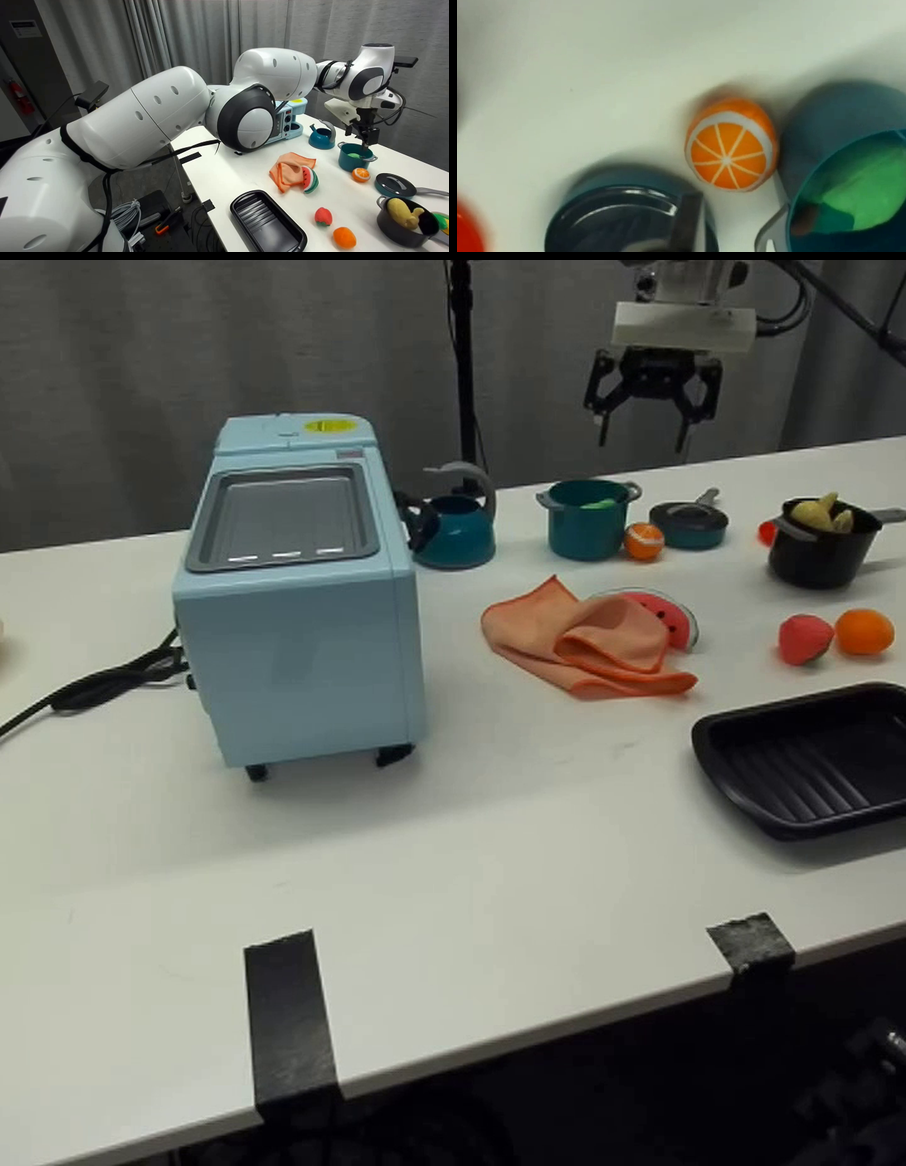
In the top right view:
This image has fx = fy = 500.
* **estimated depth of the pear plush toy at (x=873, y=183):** 0.268 metres
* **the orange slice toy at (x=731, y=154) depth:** 0.275 metres
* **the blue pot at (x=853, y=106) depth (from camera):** 0.271 metres
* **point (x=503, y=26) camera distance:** 0.302 metres
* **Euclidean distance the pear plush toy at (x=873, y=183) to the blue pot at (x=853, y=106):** 0.045 metres
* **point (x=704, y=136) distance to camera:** 0.281 metres
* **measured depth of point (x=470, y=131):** 0.330 metres
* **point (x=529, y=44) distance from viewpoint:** 0.305 metres
